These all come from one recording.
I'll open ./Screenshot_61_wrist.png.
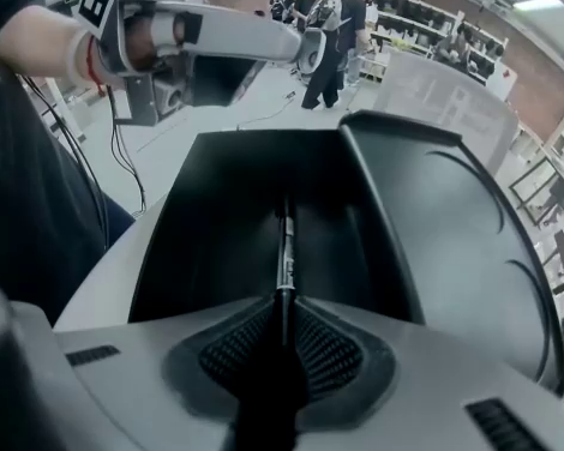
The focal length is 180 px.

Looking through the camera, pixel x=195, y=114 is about 1.76 m away.
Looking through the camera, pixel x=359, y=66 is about 2.20 m away.
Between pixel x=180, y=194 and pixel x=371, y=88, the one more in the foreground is pixel x=180, y=194.
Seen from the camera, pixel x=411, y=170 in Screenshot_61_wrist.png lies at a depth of 0.10 m.
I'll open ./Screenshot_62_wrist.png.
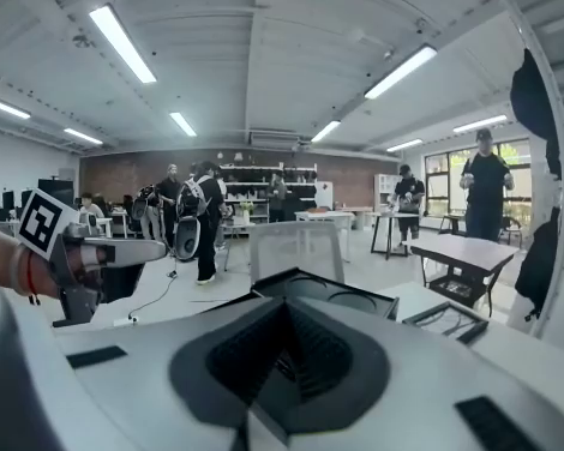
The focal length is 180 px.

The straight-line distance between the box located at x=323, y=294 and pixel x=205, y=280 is 2.20 m.
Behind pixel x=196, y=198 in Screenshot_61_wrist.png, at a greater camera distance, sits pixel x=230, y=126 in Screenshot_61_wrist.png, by 1.49 m.
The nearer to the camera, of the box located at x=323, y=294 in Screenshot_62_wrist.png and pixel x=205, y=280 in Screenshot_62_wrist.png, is the box located at x=323, y=294 in Screenshot_62_wrist.png.
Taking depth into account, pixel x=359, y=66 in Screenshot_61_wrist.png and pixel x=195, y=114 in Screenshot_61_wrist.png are 2.74 m apart.
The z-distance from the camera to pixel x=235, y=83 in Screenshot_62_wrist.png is 2.38 m.
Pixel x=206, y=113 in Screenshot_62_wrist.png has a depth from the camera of 3.28 m.
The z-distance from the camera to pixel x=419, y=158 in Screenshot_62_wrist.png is 4.44 m.
